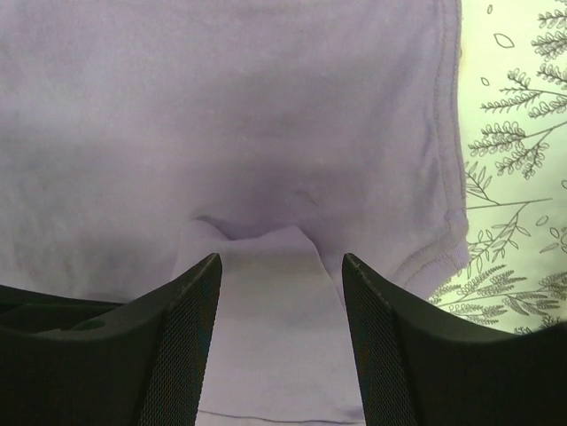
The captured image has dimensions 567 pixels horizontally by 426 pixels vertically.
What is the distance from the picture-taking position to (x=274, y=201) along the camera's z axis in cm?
19.0

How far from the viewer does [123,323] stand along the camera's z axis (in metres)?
0.08

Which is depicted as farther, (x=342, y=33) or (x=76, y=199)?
(x=76, y=199)

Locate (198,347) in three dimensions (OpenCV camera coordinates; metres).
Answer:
(-0.028, 0.042, 0.111)

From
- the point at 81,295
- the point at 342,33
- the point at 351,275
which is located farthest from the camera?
the point at 81,295

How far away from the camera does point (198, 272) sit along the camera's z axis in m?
0.12

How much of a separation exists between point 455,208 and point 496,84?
6.0 centimetres

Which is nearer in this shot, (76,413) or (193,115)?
(76,413)

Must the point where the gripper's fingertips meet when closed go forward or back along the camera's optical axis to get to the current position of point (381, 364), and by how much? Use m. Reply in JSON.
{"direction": "back", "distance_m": 0.058}

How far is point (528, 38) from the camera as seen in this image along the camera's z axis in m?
0.15

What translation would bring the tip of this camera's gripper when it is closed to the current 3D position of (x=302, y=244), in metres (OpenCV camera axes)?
(0.012, -0.004, 0.047)

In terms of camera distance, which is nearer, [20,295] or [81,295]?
[20,295]

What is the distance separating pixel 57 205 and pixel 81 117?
0.189ft

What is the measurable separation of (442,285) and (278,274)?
0.304ft

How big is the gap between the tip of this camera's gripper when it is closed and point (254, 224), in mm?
51

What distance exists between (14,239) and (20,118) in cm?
7.8

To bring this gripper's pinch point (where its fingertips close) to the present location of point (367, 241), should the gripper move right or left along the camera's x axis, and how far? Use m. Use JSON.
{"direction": "right", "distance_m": 0.047}

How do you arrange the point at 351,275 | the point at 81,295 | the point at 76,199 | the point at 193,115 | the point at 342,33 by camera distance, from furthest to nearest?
the point at 81,295 → the point at 76,199 → the point at 193,115 → the point at 342,33 → the point at 351,275

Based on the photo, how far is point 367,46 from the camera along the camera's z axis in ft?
0.53

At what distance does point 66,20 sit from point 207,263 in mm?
148

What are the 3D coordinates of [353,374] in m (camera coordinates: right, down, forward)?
(0.044, 0.099, 0.218)

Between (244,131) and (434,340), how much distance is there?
14.5 cm

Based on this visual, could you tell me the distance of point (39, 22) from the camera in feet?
0.58

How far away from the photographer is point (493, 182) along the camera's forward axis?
0.568 ft

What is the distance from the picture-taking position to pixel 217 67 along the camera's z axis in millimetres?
172

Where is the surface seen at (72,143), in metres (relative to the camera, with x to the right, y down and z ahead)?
(-0.119, -0.041, 0.194)

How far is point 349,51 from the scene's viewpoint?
6.39 inches
